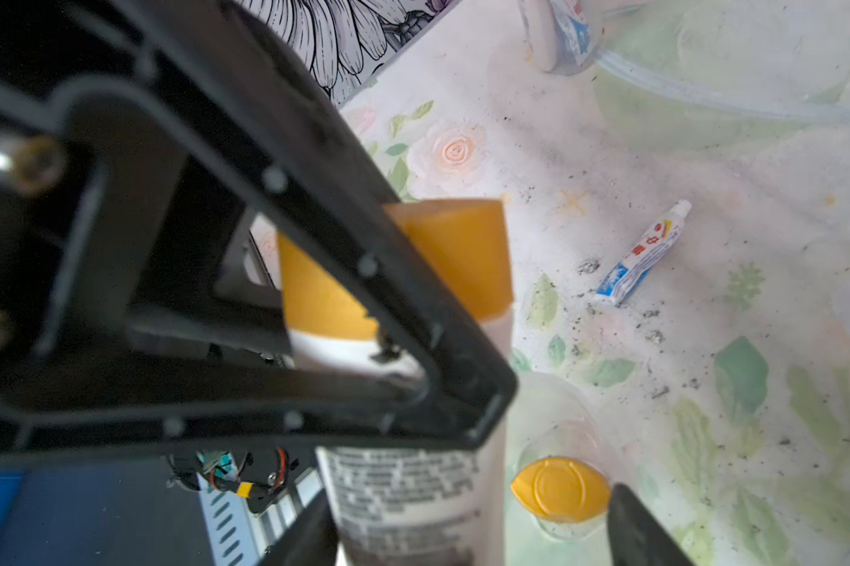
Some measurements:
Q1. Is the bottle near (405,495) at a distance of less than 6 cm from the tips of the gripper fingers?
A1. Yes

